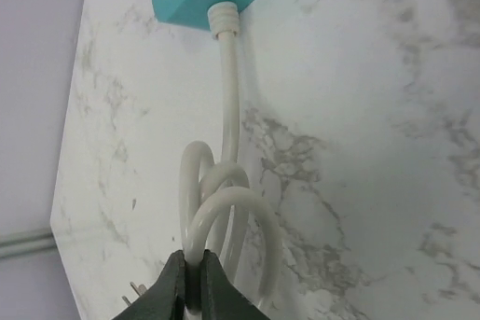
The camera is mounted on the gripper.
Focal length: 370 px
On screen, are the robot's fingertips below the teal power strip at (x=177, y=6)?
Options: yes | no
yes
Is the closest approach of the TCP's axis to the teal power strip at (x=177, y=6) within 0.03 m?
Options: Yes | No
No
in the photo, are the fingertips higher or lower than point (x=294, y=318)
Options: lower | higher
higher
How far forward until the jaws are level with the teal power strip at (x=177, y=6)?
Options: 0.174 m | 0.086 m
0.086 m
